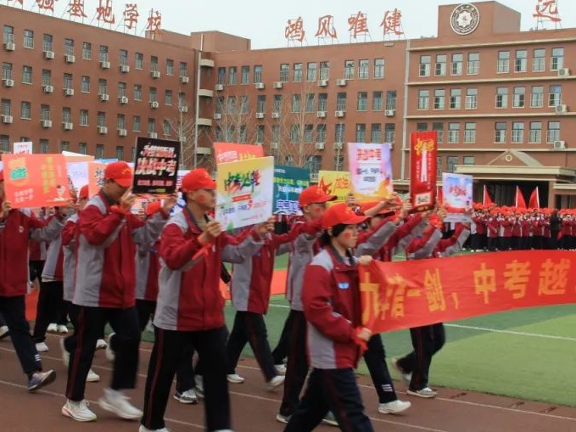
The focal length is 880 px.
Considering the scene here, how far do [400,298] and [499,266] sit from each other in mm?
1628

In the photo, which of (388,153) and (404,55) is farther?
(404,55)

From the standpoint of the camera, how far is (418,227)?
831 cm

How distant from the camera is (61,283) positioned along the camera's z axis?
1007cm

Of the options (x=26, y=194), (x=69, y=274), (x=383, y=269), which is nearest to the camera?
(x=383, y=269)

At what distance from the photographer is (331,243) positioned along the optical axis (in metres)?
5.46

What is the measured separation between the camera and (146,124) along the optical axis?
70.5 meters

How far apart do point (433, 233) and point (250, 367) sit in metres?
2.55

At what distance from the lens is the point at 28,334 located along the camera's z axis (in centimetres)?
769

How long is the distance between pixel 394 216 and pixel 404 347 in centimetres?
365

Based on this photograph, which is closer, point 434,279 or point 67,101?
point 434,279

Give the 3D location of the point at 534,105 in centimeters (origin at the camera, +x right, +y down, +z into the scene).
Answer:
(1711, -767, 6234)

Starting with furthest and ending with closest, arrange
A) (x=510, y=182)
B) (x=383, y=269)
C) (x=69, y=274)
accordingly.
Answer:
(x=510, y=182), (x=69, y=274), (x=383, y=269)

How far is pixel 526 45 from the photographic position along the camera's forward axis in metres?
62.2

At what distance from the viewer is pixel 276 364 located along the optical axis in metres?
9.15

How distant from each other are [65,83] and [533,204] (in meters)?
37.7

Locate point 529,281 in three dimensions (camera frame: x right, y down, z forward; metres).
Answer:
(2.12, 0.58, 7.82)

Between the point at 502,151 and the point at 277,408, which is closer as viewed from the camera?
the point at 277,408

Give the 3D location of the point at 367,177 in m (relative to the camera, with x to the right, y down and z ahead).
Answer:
(0.76, -0.36, 8.48)

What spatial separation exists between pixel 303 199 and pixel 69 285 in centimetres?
271

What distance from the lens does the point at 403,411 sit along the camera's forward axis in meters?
7.52

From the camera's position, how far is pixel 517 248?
117ft

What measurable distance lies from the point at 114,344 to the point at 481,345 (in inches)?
230
